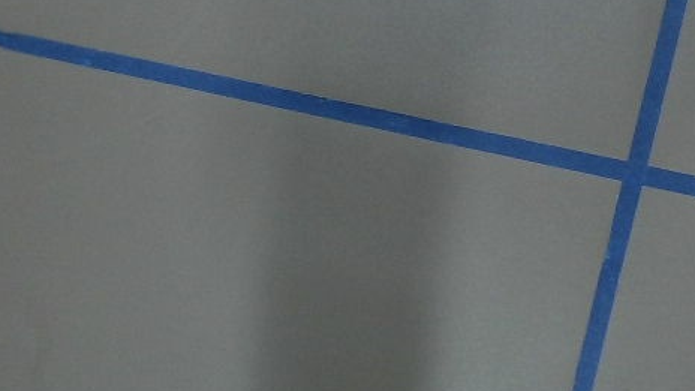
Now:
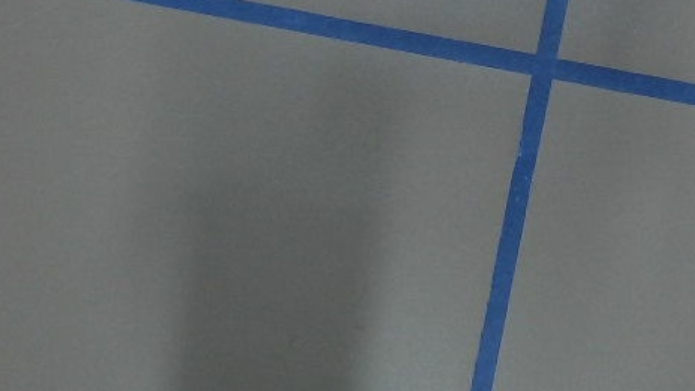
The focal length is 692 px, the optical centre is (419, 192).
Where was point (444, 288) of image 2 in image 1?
[530, 378]
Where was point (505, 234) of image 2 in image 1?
[590, 331]
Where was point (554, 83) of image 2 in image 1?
[644, 189]
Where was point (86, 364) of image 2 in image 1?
out of view
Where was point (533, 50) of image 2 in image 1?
[625, 157]
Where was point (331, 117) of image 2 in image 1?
[428, 214]
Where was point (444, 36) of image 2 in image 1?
[537, 141]
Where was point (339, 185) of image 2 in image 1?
[433, 277]
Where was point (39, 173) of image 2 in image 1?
[160, 255]
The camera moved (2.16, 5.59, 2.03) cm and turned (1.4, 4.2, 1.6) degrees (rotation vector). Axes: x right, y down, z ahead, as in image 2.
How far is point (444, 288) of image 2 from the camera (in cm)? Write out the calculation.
Match in image 1: (530, 378)
Lens distortion: small
Without the rotation = (530, 378) rotated by (-1.4, -4.2, -1.6) degrees = (484, 392)
Disparity in y = 392 − 288 = 104 px
Pixels from centre = 392 − 192 = 200 px
Depth = (focal length × move down − pixels from centre × move ahead) ÷ disparity = (692 × 5.59 − 200 × 2.03) ÷ 104 = (3868.28 − 406) ÷ 104 = 3462.28 ÷ 104 = 33.3 cm
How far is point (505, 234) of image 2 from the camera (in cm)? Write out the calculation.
Match in image 1: (590, 331)
Lens distortion: small
Without the rotation = (590, 331) rotated by (-1.4, -4.2, -1.6) degrees = (542, 342)
Disparity in y = 342 − 234 = 108 px
Pixels from centre = 342 − 192 = 150 px
Depth = (focal length × move down − pixels from centre × move ahead) ÷ disparity = (692 × 5.59 − 150 × 2.03) ÷ 108 = (3868.28 − 304.5) ÷ 108 = 3563.78 ÷ 108 = 33.0 cm
